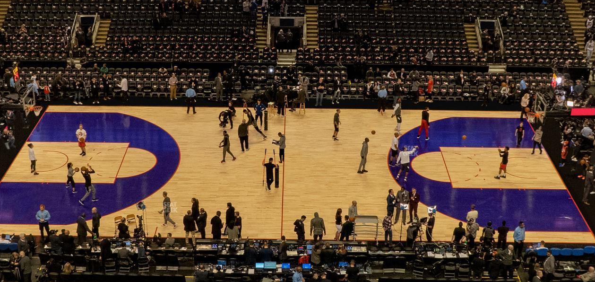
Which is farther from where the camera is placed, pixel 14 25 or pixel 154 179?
pixel 14 25

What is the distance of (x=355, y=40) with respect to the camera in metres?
38.7

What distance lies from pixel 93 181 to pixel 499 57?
20.3 m

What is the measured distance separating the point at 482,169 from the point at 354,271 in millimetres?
9596

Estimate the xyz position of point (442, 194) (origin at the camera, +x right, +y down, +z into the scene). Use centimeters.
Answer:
(493, 181, 2747)

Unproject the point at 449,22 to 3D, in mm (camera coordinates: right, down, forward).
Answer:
(7576, -5909, 40669)

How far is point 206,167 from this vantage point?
28.7 metres

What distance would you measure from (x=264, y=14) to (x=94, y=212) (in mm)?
19448

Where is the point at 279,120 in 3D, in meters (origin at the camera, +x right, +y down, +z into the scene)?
(-0.75, -0.83, 33.37)

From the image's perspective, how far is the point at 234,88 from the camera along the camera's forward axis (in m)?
35.6

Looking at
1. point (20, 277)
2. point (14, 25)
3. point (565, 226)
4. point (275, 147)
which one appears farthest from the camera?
point (14, 25)

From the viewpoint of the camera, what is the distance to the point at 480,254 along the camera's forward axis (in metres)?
22.7

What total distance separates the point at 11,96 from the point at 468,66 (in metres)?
20.5

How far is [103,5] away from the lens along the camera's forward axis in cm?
4105

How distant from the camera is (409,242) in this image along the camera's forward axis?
76.3ft

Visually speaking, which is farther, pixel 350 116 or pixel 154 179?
pixel 350 116

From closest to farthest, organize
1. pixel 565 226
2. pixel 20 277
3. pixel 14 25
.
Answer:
pixel 20 277
pixel 565 226
pixel 14 25

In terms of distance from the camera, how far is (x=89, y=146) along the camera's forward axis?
99.7ft

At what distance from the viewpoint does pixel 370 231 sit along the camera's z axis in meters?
24.8

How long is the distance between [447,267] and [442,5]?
22.1 m

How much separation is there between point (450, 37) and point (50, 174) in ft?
68.0

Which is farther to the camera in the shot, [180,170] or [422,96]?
[422,96]

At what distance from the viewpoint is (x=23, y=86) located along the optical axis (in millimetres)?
34912
